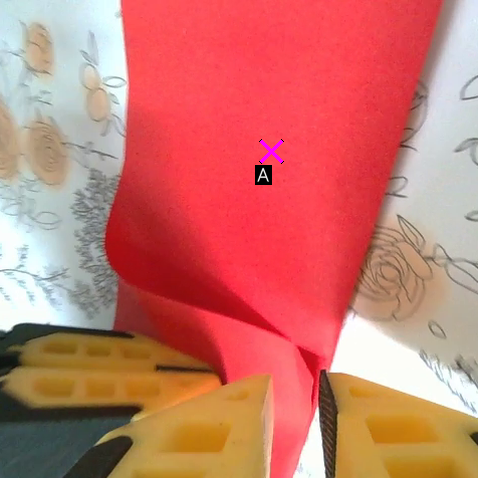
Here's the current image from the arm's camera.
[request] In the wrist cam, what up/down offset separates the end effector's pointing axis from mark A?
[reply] Up 1.9 in
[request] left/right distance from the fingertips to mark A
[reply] Left 0.3 in
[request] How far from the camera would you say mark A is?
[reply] 4.3 in
